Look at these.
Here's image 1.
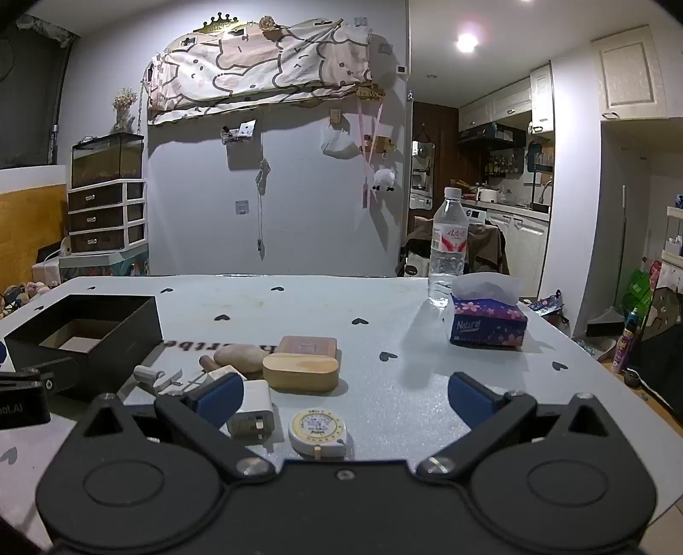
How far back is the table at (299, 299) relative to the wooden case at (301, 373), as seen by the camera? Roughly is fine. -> 28 cm
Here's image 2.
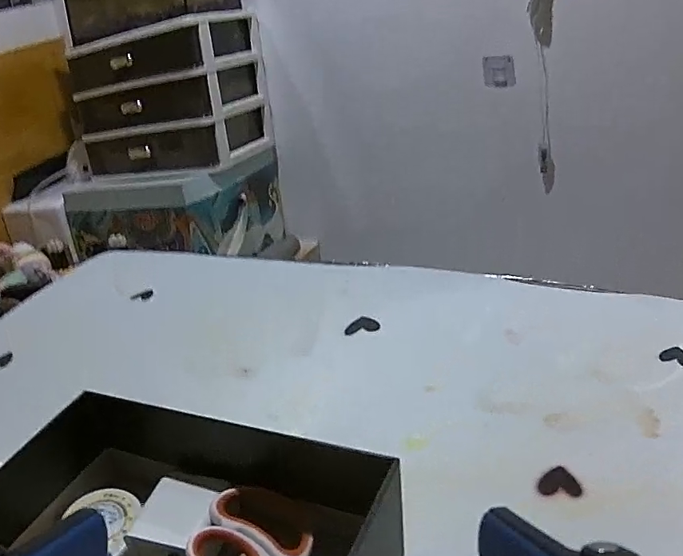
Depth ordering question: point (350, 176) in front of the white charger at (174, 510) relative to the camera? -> no
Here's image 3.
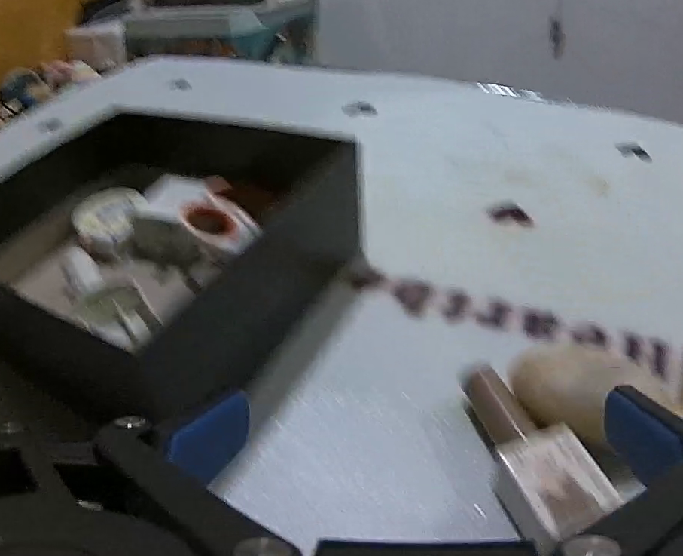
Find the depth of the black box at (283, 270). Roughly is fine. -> 25 cm
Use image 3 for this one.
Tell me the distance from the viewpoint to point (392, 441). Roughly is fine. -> 22 cm
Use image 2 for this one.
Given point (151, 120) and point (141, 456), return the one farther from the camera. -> point (151, 120)
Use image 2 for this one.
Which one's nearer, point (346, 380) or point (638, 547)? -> point (638, 547)
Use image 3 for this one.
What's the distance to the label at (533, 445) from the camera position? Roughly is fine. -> 19 cm
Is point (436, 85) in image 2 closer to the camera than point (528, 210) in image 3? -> no
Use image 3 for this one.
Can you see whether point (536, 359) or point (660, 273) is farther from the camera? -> point (660, 273)
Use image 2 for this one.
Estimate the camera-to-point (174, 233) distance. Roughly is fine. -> 103 cm
